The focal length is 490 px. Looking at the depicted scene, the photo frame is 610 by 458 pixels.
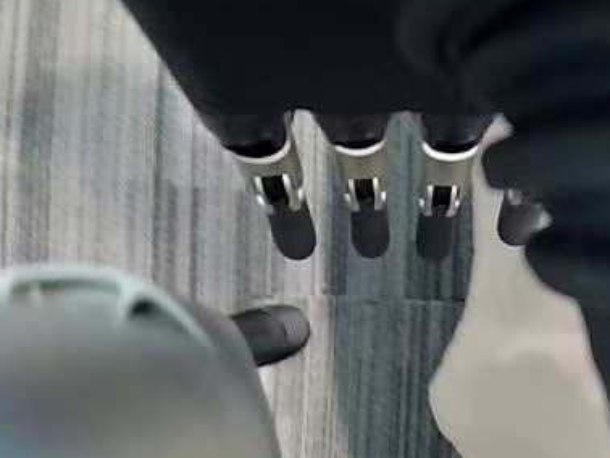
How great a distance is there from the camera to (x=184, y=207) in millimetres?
581

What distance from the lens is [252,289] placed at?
57.4 centimetres

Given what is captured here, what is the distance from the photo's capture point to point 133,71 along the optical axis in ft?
1.942

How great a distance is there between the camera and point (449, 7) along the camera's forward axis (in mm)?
60

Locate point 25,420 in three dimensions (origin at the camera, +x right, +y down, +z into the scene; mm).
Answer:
(-69, 48, 131)

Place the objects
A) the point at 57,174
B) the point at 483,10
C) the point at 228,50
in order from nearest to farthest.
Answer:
the point at 483,10 → the point at 228,50 → the point at 57,174

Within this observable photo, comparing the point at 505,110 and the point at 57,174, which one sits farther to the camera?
the point at 57,174

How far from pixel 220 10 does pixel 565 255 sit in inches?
2.32

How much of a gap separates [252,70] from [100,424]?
109 millimetres

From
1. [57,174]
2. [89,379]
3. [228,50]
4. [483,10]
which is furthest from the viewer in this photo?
[57,174]

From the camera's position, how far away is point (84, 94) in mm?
591

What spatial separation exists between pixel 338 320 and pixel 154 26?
1.681 feet

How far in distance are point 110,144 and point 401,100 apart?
0.549 meters

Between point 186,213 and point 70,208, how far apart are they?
4.87 inches

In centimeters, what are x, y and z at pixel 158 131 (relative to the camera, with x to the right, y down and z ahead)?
(-15.5, -10.4, 58.7)

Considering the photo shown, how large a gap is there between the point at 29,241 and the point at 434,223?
554mm

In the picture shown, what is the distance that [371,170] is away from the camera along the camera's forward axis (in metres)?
0.151

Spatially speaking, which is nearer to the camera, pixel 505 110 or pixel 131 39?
pixel 505 110

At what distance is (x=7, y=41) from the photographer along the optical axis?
1.977ft

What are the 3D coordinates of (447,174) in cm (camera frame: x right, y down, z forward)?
(4.2, -1.6, 14.0)

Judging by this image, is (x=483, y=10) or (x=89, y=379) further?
(x=89, y=379)

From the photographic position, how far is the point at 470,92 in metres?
0.068

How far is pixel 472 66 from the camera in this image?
0.064 m
